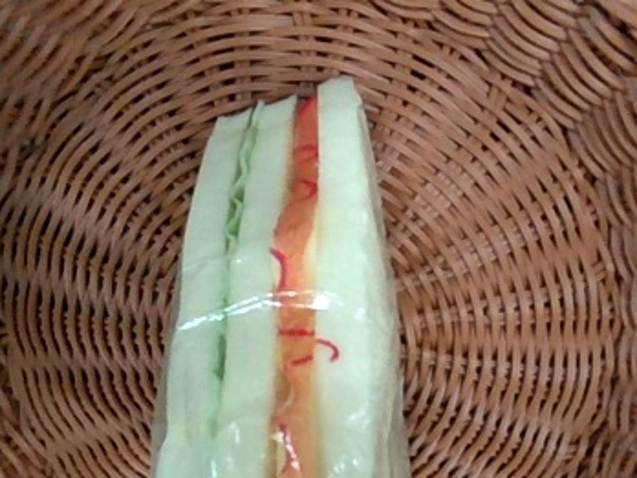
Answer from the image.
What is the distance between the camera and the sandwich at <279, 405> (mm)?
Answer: 154 mm or so.
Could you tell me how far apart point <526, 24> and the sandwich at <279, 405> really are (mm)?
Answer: Somewhere around 127 mm.
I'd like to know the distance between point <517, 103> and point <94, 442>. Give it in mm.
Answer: I'd say 188 mm.
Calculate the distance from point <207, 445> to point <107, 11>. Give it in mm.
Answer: 139 mm or so.
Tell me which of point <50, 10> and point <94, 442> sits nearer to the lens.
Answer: Should be point <50, 10>.
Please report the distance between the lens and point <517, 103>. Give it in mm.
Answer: Somewhere near 223 mm.
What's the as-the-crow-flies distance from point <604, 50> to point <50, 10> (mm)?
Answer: Just about 156 mm.
